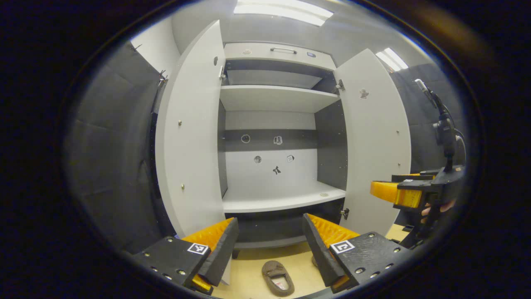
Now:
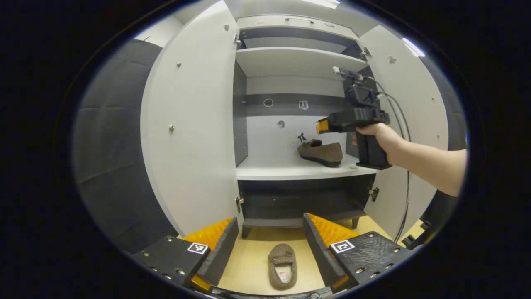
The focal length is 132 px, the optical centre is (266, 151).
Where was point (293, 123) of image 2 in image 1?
[269, 157]
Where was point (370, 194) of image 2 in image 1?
[342, 214]
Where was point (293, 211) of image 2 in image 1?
[275, 235]
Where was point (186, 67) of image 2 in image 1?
[184, 125]
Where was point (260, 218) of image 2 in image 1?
[246, 242]
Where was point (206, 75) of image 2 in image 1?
[198, 127]
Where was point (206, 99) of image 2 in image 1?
[200, 151]
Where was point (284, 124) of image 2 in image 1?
[260, 159]
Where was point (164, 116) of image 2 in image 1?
[176, 178]
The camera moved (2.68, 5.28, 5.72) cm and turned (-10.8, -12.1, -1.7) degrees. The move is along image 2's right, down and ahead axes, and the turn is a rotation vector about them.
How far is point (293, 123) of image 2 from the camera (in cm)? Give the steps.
Same point in image 1: (269, 157)
Lens distortion: small
Without the rotation = (269, 157) rotated by (10.8, 12.1, 1.7) degrees = (298, 132)
Parallax in y = 132 - 123 = 9 px, too small to triangulate
Estimated depth ≈ 53.7 cm
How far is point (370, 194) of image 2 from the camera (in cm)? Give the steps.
Same point in image 1: (342, 214)
Lens distortion: too large to triangulate
Estimated depth ≈ 35.1 cm
